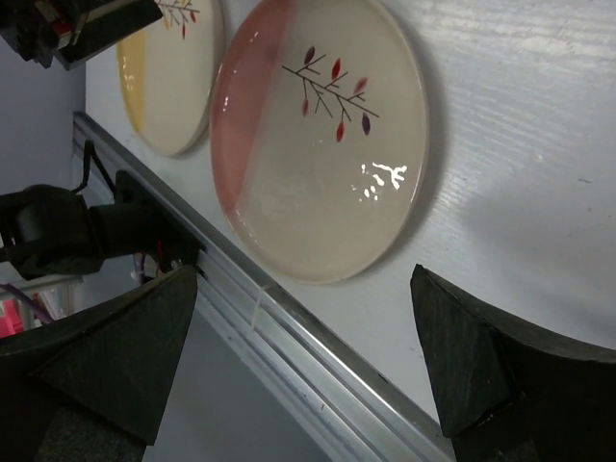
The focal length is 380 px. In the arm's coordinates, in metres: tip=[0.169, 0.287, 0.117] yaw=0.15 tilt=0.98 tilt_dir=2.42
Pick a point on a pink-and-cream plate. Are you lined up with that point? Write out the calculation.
Pink-and-cream plate: at (318, 144)
Going straight down, the gripper lands at: (432, 237)
Offset right in the image ~ -0.084 m
Offset up in the image ~ 0.055 m
Image right, in the arm's axes = (cos(yaw), sin(yaw)) = (cos(0.15), sin(0.15)) = (0.989, 0.149)
Image up, in the arm's axes = (-sin(yaw), cos(yaw)) = (-0.149, 0.989)
Move = offset right * image right + offset up * image up = -0.084 * (0.989, 0.149) + 0.055 * (-0.149, 0.989) = (-0.091, 0.042) m
Goal = tip + move = (0.169, 0.287) + (-0.091, 0.042) = (0.078, 0.329) m
Distance to move = sqrt((-0.091)**2 + 0.042**2) = 0.100 m
Lined up (within 0.02 m)? 0.100 >= 0.02, so no
